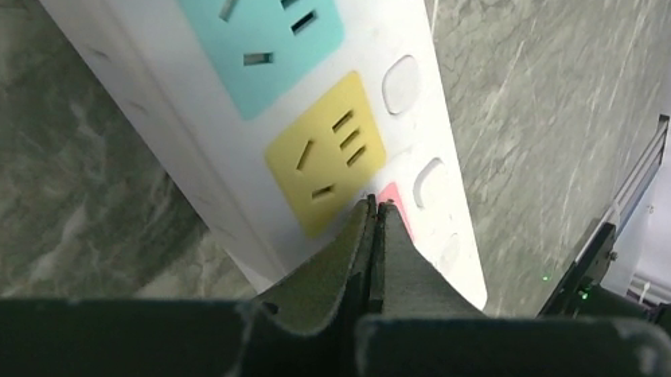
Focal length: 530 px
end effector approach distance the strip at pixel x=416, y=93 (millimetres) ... 32
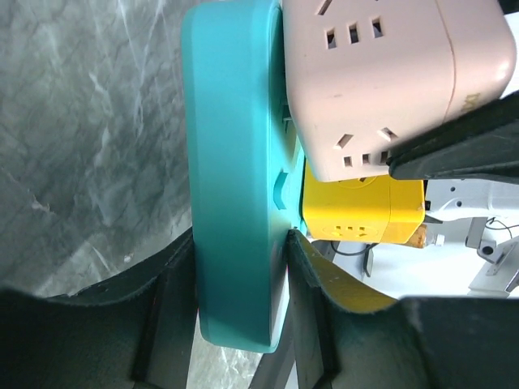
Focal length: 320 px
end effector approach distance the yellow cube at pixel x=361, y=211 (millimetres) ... 16
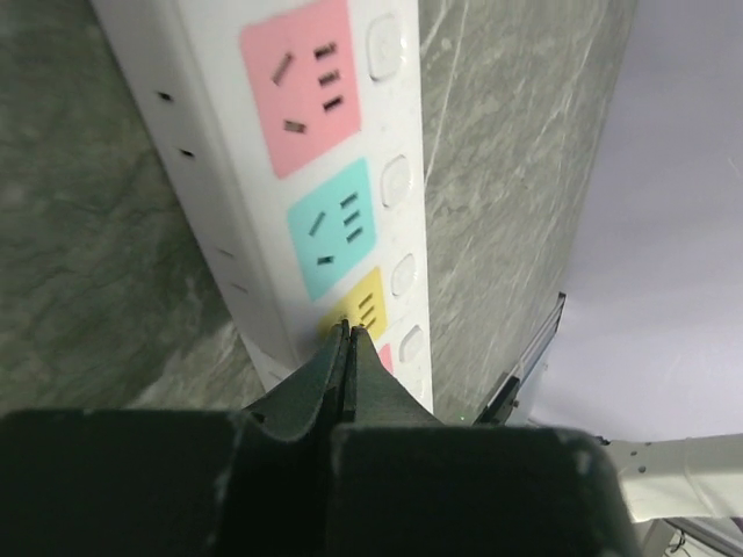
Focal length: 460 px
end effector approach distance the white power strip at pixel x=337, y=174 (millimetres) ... 21
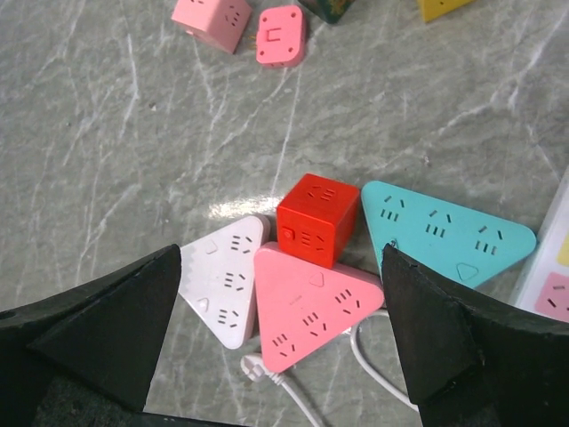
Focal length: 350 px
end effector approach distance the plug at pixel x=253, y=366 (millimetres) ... 33
